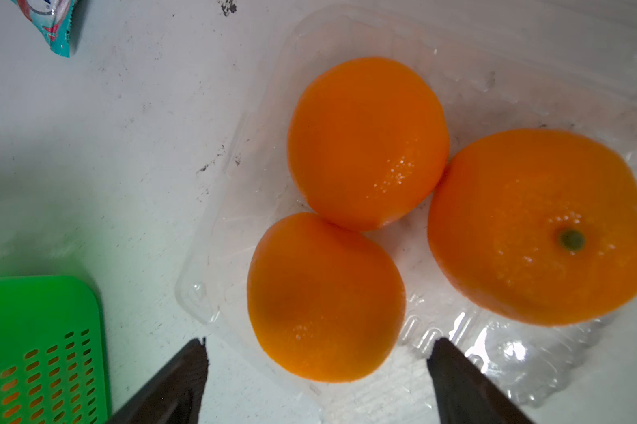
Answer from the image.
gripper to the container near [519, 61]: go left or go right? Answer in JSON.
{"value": "right"}
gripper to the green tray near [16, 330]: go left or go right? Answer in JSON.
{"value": "left"}
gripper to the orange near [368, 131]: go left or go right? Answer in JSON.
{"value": "right"}
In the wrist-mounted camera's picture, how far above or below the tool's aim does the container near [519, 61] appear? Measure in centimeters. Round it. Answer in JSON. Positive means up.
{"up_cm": 8}
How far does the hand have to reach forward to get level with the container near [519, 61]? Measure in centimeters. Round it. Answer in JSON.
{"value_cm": 9}
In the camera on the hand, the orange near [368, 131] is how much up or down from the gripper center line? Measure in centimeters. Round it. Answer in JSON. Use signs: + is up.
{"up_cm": 6}
